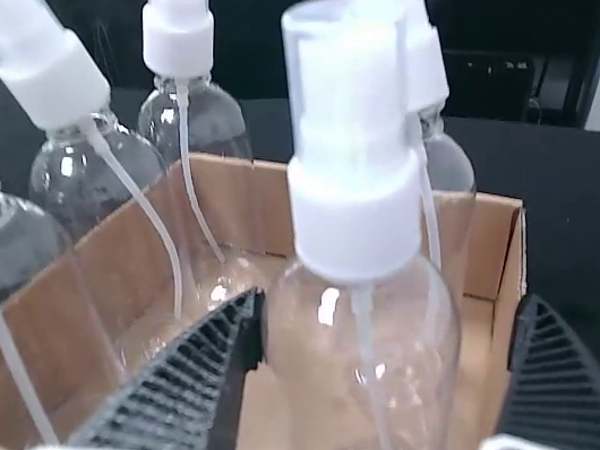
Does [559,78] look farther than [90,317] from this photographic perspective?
Yes

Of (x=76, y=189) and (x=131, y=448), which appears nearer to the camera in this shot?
(x=131, y=448)

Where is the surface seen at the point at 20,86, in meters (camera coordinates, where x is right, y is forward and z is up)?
(-0.068, 0.127, 0.034)

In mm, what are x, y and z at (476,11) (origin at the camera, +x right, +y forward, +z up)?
(592, 1708, 718)

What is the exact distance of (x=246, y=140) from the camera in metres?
0.20

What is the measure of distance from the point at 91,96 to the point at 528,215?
0.22 m

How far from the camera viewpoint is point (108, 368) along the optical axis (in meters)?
0.19

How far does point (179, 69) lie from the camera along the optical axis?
16.4 centimetres

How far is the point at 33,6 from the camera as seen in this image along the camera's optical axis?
0.393 feet

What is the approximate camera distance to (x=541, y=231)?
255 mm

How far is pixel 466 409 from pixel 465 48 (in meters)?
1.82

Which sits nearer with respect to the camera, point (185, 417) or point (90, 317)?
point (185, 417)

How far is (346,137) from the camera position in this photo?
0.09m

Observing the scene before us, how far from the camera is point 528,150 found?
316mm

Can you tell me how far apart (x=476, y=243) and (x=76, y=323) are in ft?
0.49

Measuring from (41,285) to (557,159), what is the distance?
0.28 meters

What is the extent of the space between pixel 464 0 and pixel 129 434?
187.2 centimetres

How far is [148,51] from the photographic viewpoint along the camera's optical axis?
0.537ft

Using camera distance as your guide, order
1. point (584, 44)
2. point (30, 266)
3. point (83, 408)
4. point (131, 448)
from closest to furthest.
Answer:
point (131, 448)
point (30, 266)
point (83, 408)
point (584, 44)

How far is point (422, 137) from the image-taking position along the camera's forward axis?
0.13 meters

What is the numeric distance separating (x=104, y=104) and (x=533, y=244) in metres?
0.20

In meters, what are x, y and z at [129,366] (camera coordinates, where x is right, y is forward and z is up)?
(-0.064, 0.198, -0.053)

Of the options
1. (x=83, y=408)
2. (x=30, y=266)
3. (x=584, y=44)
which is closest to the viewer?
(x=30, y=266)
